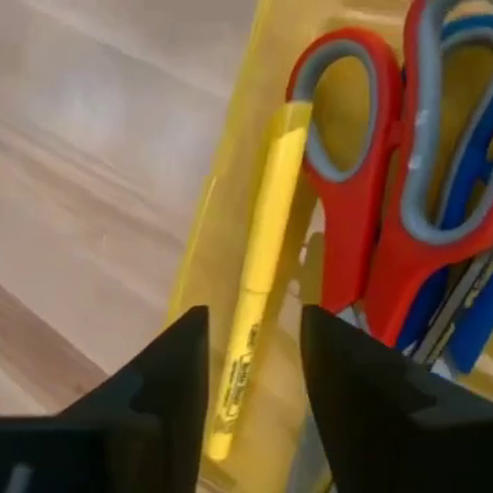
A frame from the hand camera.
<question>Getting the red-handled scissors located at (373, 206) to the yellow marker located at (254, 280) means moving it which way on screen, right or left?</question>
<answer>left</answer>
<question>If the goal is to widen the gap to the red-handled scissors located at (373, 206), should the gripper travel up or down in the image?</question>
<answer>down</answer>
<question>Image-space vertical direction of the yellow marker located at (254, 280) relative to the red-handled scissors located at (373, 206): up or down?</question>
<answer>down</answer>
